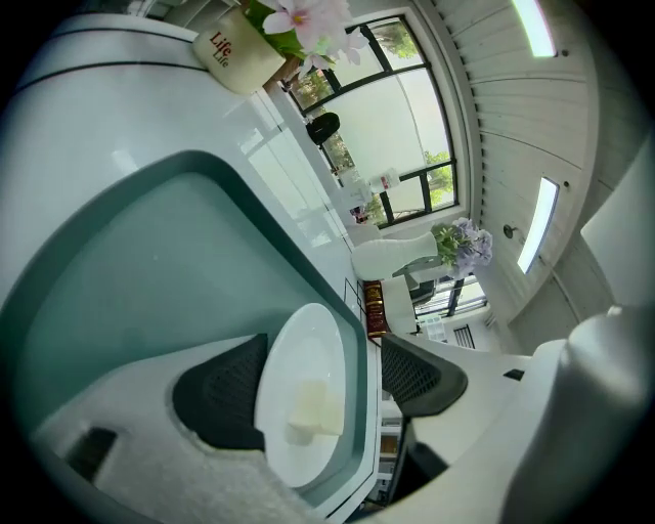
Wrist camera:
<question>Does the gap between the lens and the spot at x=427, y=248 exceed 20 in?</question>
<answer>nope</answer>
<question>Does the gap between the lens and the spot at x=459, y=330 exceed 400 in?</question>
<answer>nope</answer>
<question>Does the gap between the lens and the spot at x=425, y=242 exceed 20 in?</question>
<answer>nope</answer>
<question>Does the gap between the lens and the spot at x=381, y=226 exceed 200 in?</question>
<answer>nope</answer>
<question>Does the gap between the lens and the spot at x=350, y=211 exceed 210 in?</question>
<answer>nope</answer>
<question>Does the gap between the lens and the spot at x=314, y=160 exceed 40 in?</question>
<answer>yep</answer>
